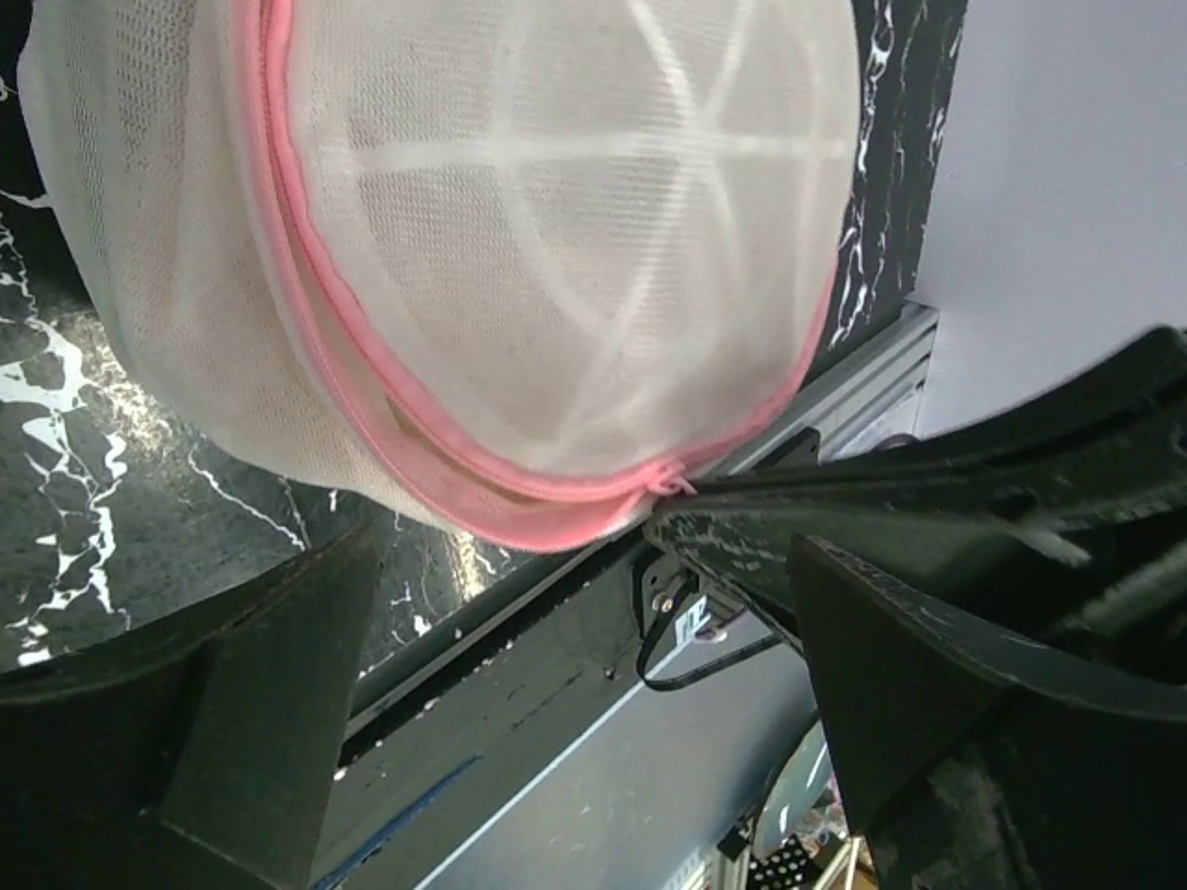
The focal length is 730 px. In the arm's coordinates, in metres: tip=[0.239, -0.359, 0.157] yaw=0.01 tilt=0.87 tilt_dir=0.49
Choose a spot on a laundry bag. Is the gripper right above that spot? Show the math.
Laundry bag: pixel (475, 264)
Going straight down, the gripper lands at: (539, 517)
Error right in the image ≈ -0.009 m
Error up in the image ≈ 0.056 m
Image right, in the arm's axes = (cos(yaw), sin(yaw)) = (cos(0.01), sin(0.01)) = (1.000, 0.010)
Image up, in the arm's axes = (-sin(yaw), cos(yaw)) = (-0.010, 1.000)
Move = error right × image right + error up × image up = -0.009 × (1.000, 0.010) + 0.056 × (-0.010, 1.000) = (-0.010, 0.056) m
Goal = tip + move = (0.239, -0.359) + (-0.010, 0.056) = (0.229, -0.303) m
Distance to move = √((-0.010)² + 0.056²) = 0.057 m
Lined up (within 0.02 m)? 0.057 ≥ 0.02, so no
